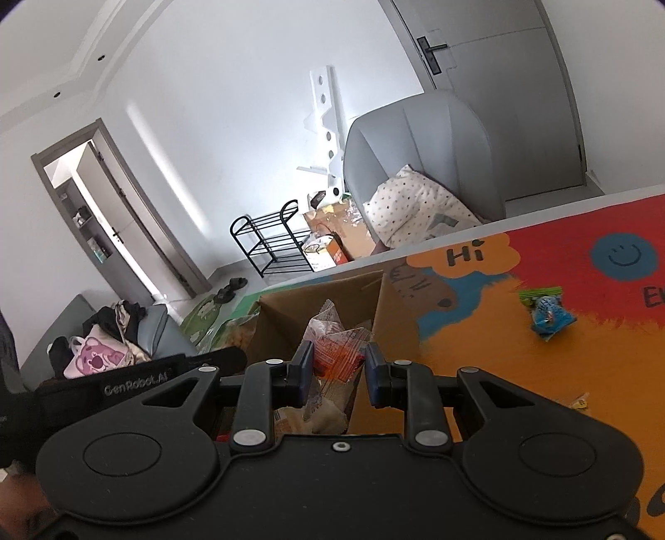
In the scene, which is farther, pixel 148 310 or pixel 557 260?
pixel 148 310

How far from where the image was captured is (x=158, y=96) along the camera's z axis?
1.865 meters

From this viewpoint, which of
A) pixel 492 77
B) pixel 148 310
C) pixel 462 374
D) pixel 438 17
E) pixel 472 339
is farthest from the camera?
pixel 148 310

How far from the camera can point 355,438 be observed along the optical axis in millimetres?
58

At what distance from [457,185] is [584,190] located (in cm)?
128.4

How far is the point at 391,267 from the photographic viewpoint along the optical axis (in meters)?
0.457

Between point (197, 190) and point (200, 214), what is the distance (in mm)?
249

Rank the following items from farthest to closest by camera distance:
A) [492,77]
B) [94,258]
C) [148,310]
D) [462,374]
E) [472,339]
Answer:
[94,258], [148,310], [492,77], [472,339], [462,374]

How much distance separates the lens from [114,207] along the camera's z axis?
242.2 cm

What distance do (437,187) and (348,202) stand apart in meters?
0.880

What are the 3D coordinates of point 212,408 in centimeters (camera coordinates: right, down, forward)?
(-3.6, 3.7, 7.5)

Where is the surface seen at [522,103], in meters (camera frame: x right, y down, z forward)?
(1.024, -0.969, 1.335)

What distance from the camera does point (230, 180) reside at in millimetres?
2223

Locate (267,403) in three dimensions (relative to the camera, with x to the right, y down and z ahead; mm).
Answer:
(-18, 32, 70)

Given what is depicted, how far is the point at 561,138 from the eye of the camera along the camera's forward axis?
1365 millimetres

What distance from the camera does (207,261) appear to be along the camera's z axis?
286.1 cm

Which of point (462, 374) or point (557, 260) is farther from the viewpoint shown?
point (557, 260)

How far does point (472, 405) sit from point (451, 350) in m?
0.237

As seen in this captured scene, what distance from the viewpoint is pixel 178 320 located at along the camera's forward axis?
267.0 centimetres

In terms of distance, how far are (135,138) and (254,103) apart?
4.412 ft

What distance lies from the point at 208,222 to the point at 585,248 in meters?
2.769

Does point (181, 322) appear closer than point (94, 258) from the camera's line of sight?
No

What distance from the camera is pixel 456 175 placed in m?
0.872
